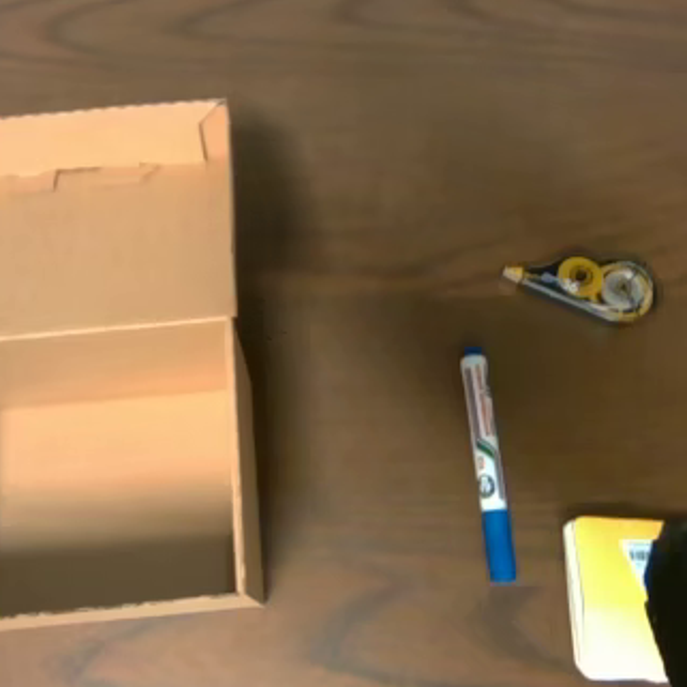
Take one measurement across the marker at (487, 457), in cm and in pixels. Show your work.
Real span ~ 13.5 cm
Opposite edges: (472, 347), (504, 580)
Span in the image = sqrt((504 - 472)**2 + (580 - 347)**2) = 235 px
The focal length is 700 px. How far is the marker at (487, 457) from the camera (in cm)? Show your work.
Distance from the camera = focal length * real span / span in the image = 700 * 13.5 / 235 = 40.2 cm
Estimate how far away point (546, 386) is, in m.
0.434
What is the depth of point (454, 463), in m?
0.417
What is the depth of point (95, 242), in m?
0.393
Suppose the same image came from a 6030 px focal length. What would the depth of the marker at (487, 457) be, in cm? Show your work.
Distance from the camera = focal length * real span / span in the image = 6030 * 13.5 / 235 = 346.4 cm
